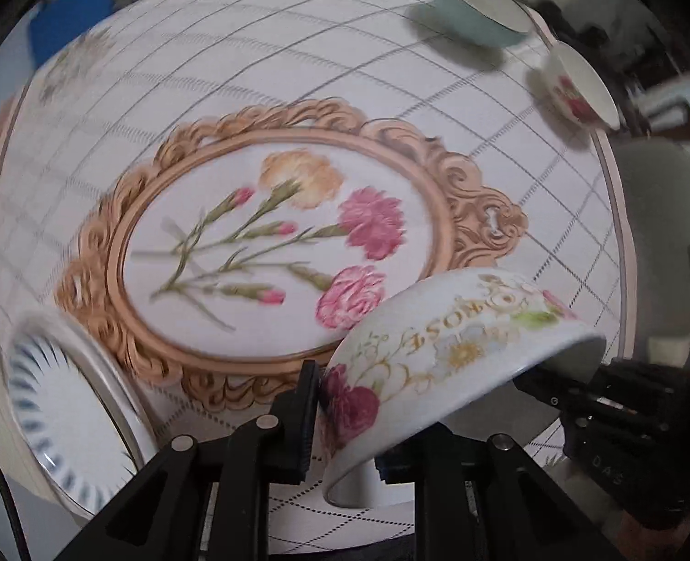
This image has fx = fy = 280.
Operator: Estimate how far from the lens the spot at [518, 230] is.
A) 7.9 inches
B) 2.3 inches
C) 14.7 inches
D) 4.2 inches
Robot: A
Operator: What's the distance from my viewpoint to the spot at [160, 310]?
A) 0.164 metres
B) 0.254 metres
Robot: A
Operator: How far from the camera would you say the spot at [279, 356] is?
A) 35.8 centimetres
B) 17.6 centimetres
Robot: B
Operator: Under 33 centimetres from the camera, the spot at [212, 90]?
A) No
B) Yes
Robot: B
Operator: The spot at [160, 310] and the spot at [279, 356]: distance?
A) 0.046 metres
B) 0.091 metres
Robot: B
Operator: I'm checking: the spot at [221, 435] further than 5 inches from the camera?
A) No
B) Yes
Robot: B
